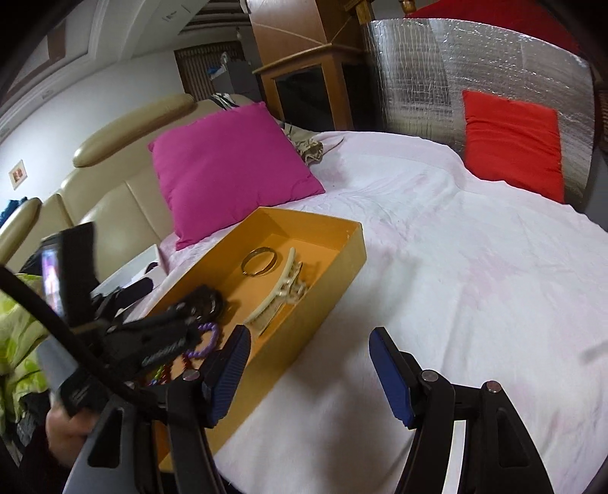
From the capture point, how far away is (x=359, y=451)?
0.507 ft

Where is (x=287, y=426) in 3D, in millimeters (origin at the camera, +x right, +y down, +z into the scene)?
(-20, 155, 189)

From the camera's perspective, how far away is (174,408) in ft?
0.184

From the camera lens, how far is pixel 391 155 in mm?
537

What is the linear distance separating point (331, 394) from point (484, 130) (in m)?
0.882

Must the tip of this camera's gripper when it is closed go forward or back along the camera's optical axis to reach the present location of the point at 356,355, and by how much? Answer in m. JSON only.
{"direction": "forward", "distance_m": 0.099}

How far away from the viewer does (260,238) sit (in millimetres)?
408

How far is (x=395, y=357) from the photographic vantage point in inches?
3.46

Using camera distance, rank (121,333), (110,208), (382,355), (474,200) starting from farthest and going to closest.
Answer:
(110,208) → (474,200) → (121,333) → (382,355)

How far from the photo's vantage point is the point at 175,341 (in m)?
0.135

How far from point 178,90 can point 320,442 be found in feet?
15.877

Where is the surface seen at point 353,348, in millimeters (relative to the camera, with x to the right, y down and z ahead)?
(48, 86, 235)

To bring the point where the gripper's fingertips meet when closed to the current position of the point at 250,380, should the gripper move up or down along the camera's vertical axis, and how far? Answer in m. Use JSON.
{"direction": "down", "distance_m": 0.067}

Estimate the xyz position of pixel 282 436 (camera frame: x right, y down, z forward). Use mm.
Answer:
(-24, 164, 182)

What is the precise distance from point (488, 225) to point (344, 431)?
1.331 feet

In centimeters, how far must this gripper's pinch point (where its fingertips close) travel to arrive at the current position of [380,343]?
4.3

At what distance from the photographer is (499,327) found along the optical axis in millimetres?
194

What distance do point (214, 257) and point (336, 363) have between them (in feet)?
0.799

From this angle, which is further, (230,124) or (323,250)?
(230,124)

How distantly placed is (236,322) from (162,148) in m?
0.523

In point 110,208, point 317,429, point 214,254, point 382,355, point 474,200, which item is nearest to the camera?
point 382,355

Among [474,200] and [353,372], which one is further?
[474,200]

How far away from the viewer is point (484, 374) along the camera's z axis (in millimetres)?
166

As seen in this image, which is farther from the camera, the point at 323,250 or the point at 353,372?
the point at 323,250

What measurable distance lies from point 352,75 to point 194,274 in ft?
3.156

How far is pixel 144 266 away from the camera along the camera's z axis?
49.0 cm

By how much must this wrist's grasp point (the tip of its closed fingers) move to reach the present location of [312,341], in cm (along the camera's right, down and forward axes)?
(0.4, 4.6, 12.3)
